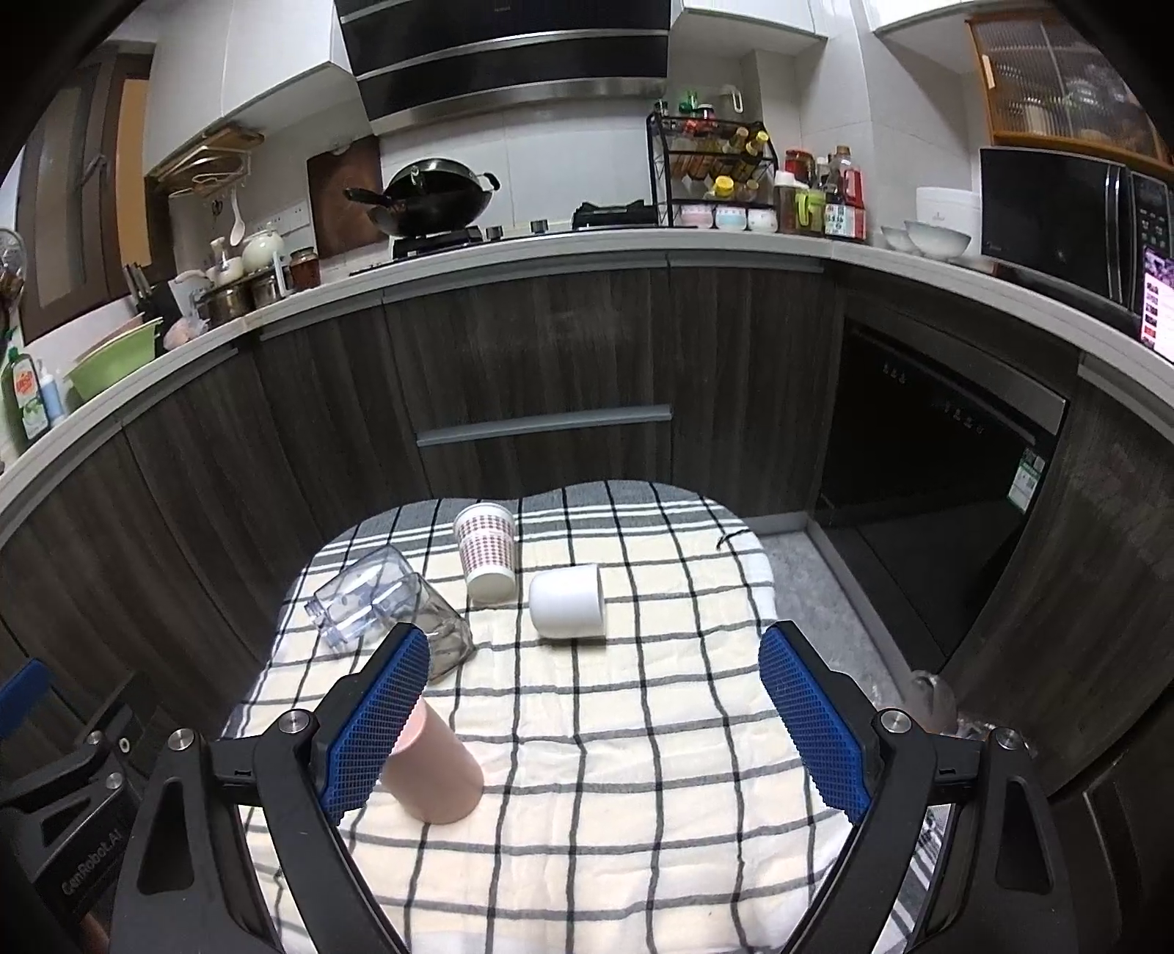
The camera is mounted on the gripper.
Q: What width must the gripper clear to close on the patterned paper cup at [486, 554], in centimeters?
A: I'd put it at 6.0 centimeters.
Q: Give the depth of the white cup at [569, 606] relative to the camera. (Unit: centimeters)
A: I'd say 39.3 centimeters.
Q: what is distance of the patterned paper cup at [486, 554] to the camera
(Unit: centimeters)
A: Somewhere near 45.7 centimeters.
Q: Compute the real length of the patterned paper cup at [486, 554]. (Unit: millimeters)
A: Probably 117 millimeters.
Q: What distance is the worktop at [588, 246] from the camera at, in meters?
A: I'd say 0.771 meters.
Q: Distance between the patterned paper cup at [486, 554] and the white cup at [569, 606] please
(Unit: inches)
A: Estimated: 4.6 inches.
